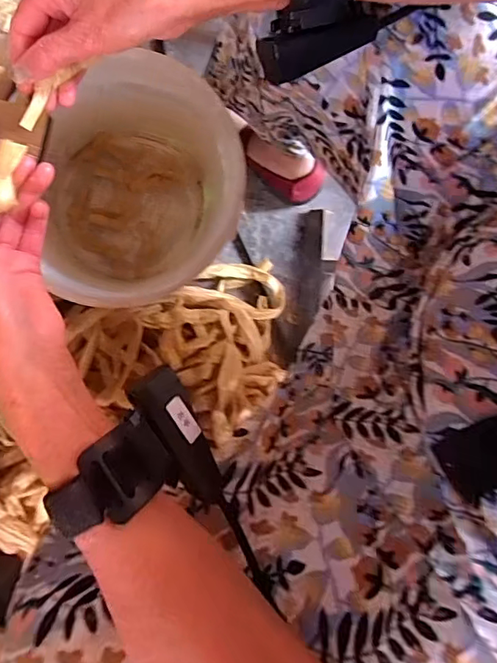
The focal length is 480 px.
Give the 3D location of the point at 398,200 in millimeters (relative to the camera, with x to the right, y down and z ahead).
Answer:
(108, -106, 382)

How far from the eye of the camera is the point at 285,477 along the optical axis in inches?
14.78

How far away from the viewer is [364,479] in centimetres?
37.7

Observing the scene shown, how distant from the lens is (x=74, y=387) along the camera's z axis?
0.868ft

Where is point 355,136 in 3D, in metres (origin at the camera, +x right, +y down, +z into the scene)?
(0.078, -0.150, 0.356)

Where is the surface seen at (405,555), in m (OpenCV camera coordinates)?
(0.078, 0.111, 0.351)

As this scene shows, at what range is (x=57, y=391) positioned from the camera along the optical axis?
0.252m

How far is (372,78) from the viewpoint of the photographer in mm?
314

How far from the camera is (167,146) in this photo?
65.6cm

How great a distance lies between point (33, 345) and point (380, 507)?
0.236m

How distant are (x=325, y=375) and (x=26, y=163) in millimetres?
265

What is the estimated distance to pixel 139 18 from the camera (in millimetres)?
214

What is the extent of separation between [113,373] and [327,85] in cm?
41.1

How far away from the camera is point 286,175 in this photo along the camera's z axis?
0.636 m

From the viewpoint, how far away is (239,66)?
1.523 feet

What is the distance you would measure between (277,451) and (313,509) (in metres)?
0.037
